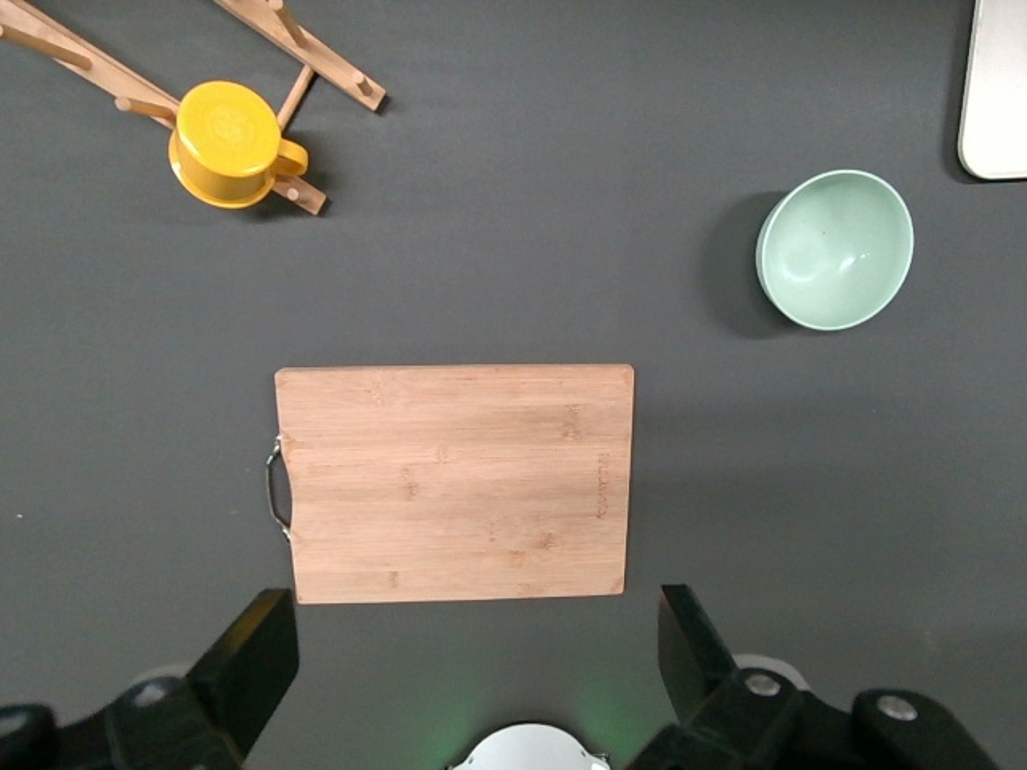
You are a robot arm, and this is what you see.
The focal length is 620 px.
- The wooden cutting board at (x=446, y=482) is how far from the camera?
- roughly 23.7 inches
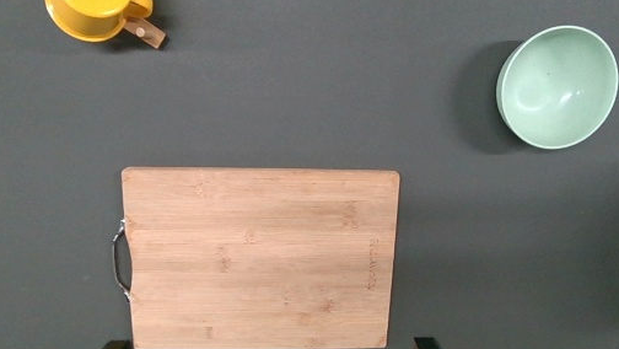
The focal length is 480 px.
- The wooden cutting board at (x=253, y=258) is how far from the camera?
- roughly 23.5 inches
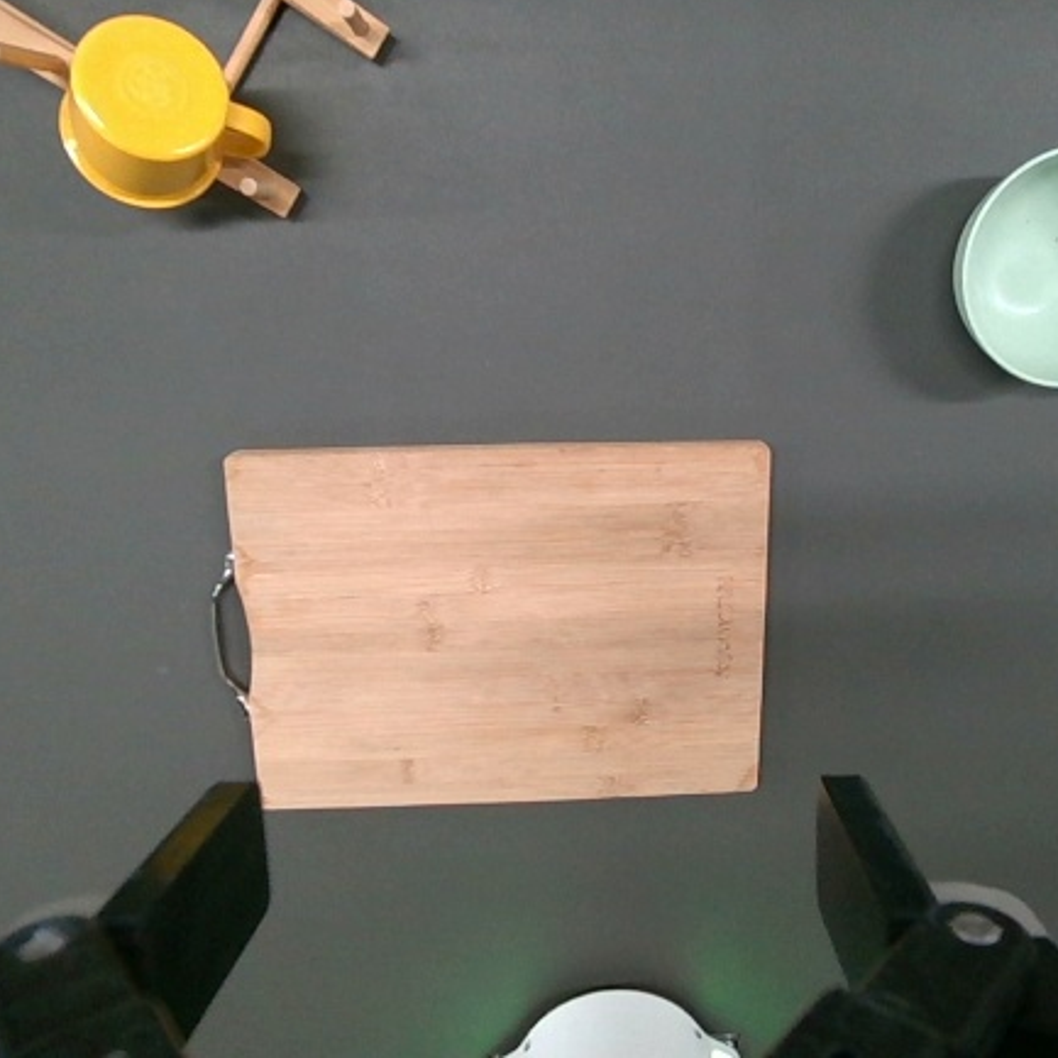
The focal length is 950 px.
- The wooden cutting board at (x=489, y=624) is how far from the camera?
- roughly 23.7 inches
